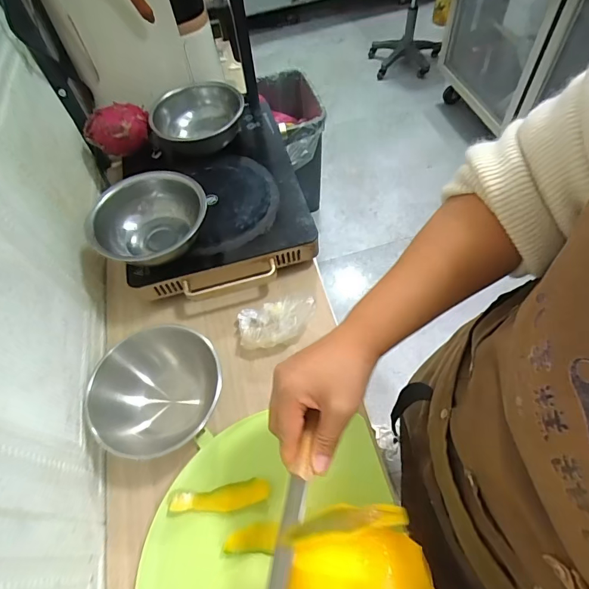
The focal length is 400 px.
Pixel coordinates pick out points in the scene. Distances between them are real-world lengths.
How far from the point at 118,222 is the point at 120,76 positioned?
33.2 centimetres

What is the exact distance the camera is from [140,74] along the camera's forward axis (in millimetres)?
737

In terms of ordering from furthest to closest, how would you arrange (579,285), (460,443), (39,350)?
(39,350) → (460,443) → (579,285)

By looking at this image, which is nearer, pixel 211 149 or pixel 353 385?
pixel 353 385

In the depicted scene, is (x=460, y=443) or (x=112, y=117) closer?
(x=460, y=443)

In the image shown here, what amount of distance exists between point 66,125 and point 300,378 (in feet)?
2.193

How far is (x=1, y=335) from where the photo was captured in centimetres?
39.1

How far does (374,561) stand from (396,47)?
265.6 cm

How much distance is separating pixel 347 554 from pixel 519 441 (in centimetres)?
14.0

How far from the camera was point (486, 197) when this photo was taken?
31.9 centimetres

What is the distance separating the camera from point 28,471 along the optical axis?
0.367 meters

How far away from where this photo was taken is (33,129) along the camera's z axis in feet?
1.857

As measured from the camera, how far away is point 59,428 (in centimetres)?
43.4

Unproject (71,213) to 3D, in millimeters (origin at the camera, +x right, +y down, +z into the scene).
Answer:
(-336, -122, 605)

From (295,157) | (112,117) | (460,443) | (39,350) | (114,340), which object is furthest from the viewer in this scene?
(295,157)

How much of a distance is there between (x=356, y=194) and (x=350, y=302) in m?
0.594

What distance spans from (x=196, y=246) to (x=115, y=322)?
17.3 cm

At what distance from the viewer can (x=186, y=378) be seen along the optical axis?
1.780 ft

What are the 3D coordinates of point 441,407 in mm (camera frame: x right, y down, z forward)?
(133, 102, 363)

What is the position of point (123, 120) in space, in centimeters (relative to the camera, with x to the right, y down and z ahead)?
(-29.6, -30.1, 69.4)

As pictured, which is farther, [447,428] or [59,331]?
[59,331]

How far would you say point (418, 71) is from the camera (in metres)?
2.263

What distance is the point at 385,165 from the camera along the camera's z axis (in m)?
1.894
